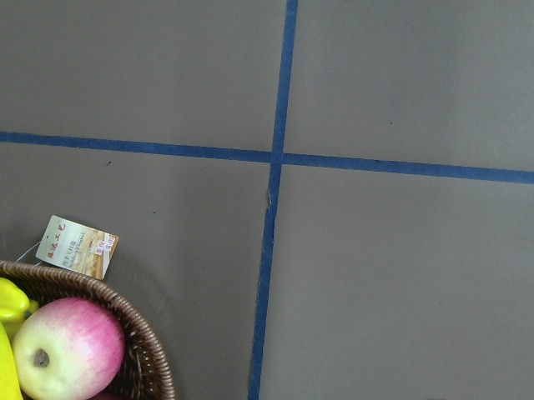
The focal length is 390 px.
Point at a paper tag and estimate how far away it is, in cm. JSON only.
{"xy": [73, 246], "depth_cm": 35.7}
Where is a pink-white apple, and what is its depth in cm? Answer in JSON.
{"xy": [69, 345], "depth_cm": 28.3}
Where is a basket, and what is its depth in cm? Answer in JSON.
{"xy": [143, 378], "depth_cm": 34.0}
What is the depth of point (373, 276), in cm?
33.2
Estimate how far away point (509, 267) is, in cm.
31.8
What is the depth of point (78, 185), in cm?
37.0
